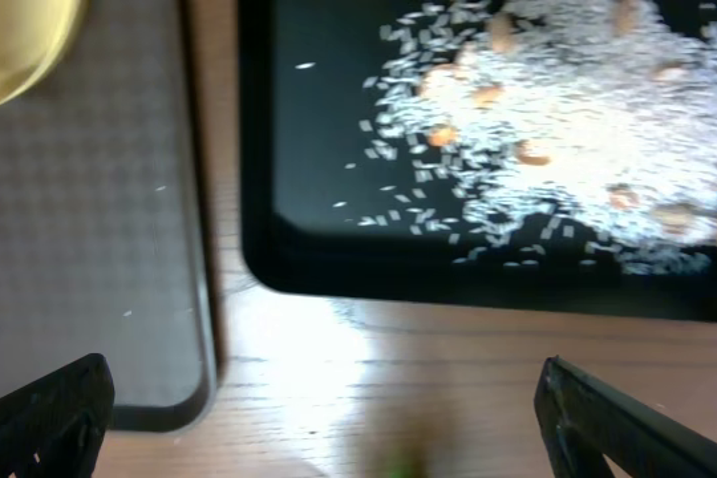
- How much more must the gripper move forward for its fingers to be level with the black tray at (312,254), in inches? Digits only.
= 6.4
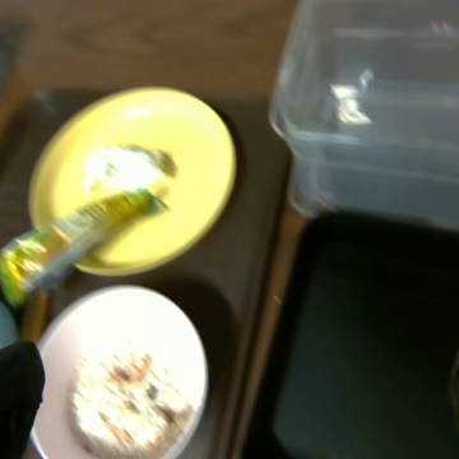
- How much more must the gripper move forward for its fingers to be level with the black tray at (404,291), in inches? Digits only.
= 7.0
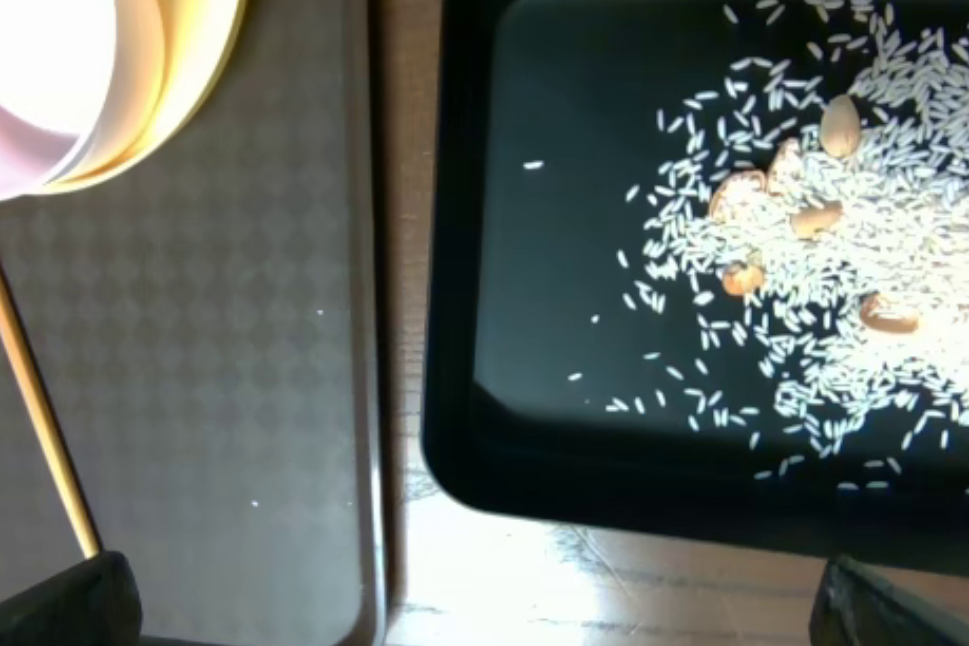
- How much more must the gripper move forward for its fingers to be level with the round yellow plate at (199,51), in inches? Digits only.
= 7.5
